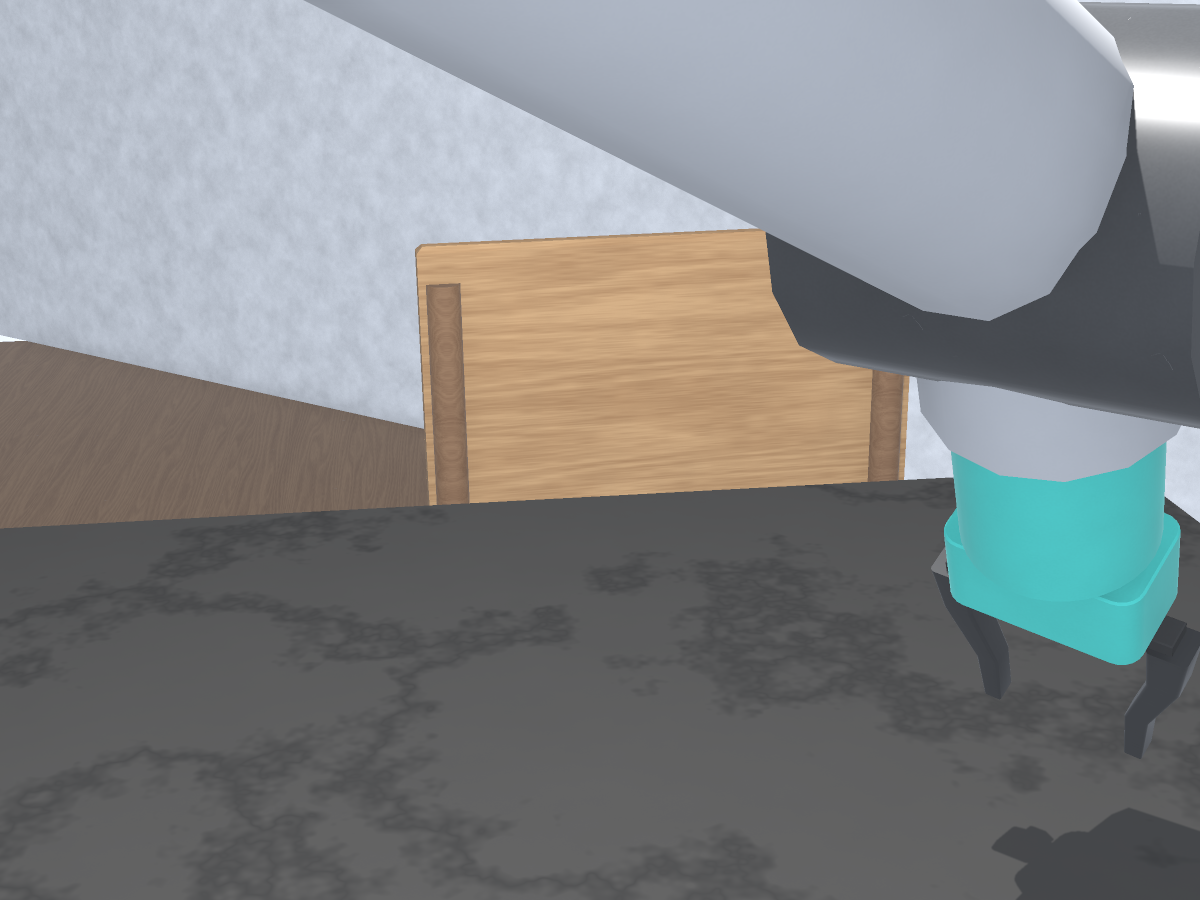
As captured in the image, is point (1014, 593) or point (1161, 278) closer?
point (1161, 278)

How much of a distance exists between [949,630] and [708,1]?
0.669 m

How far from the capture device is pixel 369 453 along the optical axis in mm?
3395

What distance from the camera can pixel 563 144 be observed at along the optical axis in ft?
10.213

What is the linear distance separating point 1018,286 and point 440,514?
71.5 cm

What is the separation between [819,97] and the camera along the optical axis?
0.283 meters

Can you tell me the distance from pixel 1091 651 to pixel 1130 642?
0.016 metres

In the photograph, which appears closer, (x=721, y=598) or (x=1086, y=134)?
(x=1086, y=134)

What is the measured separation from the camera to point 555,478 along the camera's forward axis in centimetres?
132.1

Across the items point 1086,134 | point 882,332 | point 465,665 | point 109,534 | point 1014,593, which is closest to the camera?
point 1086,134

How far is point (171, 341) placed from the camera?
3.993 m

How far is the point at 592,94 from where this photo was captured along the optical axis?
26.5 cm

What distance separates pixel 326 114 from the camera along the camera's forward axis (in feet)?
11.363

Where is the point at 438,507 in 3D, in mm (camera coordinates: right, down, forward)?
(-111, 39, 1066)

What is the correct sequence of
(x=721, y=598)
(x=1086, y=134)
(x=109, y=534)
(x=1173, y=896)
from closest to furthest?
(x=1086, y=134), (x=1173, y=896), (x=721, y=598), (x=109, y=534)

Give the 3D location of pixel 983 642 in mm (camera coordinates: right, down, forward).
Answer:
(148, 74, 599)

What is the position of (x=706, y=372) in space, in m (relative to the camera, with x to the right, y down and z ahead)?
(0.090, -0.066, 1.315)

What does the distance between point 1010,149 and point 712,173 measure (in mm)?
71

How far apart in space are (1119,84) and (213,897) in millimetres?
479

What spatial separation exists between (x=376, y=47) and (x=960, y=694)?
9.162ft

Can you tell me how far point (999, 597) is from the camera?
541 mm

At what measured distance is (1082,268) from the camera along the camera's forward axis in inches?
14.69
